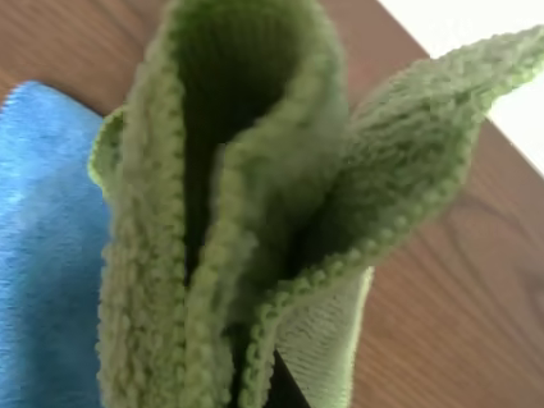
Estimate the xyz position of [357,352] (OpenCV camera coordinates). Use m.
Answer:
(0.047, 0.083, 0.236)

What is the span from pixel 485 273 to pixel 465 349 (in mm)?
60

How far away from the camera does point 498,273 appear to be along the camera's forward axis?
322 mm

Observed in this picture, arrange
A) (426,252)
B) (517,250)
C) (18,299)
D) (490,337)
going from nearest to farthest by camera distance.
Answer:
(18,299)
(426,252)
(490,337)
(517,250)

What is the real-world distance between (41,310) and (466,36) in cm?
32.8

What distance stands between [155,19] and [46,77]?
0.208ft

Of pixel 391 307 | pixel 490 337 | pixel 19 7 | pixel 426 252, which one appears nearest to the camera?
pixel 19 7

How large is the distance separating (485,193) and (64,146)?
29.7 centimetres

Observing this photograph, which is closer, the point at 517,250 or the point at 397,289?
the point at 397,289

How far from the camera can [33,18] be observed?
0.170 meters

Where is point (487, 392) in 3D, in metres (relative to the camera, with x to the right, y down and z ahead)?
(0.143, 0.126, 0.291)

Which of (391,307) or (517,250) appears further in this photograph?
(517,250)

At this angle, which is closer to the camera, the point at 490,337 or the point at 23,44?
the point at 23,44

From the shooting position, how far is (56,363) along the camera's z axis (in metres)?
0.150

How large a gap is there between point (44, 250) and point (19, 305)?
2.2 centimetres

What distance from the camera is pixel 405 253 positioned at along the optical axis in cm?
27.1

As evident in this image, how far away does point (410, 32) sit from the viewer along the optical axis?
31.5 centimetres

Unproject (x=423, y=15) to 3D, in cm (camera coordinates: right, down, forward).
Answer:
(10.8, -13.6, 31.4)

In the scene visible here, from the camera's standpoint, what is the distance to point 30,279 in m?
0.149

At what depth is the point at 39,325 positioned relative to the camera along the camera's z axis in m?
0.148

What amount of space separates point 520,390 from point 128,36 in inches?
13.58

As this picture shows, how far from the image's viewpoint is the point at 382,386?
241mm

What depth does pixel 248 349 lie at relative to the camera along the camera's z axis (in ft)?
0.234
